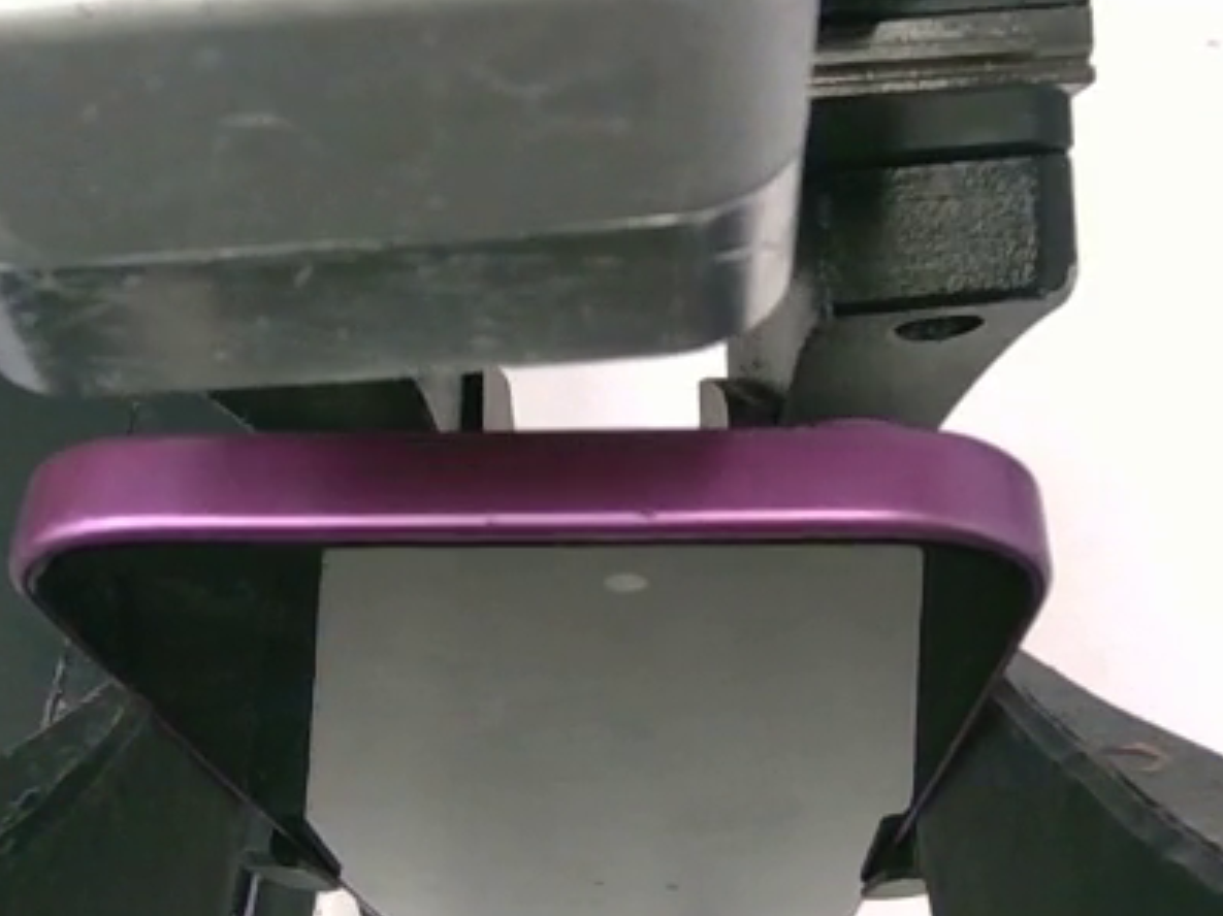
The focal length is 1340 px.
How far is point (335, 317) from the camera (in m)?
0.064
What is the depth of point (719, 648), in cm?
9.9
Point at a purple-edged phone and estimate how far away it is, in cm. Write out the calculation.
Pixel: (630, 756)
Edge pixels: (140, 694), (988, 678)
Size in pixels = sqrt((988 - 140)^2 + (694 - 678)^2) = 848 px
Real size ≈ 6.9 cm
Distance from the camera = focal length * real size / size in pixels = 1340 * 6.9 / 848 = 10.9 cm
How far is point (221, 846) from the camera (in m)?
0.136
